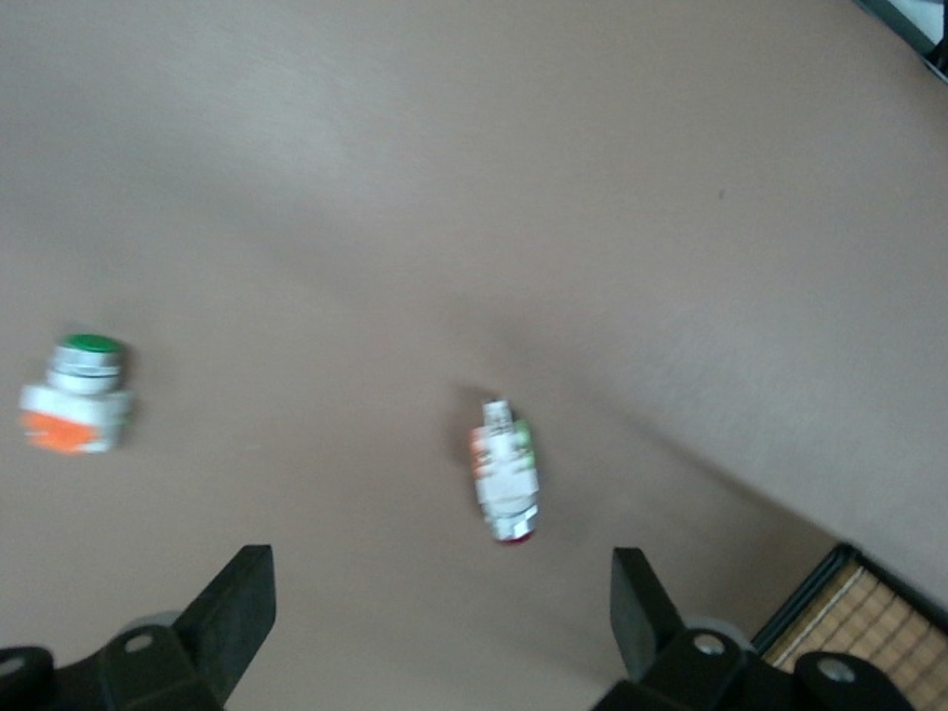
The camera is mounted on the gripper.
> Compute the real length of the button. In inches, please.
~3 inches.
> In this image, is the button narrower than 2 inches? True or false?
True.
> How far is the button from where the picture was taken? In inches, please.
~13 inches.
